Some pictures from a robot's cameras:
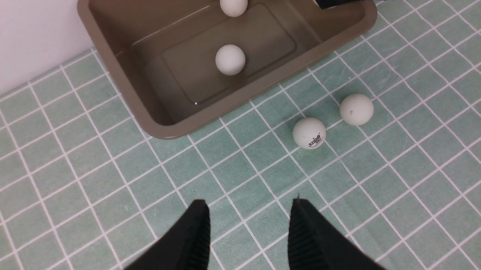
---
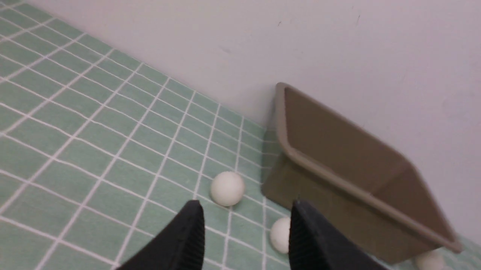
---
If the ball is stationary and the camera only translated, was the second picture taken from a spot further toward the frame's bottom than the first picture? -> no
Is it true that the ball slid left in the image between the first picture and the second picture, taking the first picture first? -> yes
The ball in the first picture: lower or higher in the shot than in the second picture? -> higher
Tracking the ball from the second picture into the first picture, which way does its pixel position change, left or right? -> right
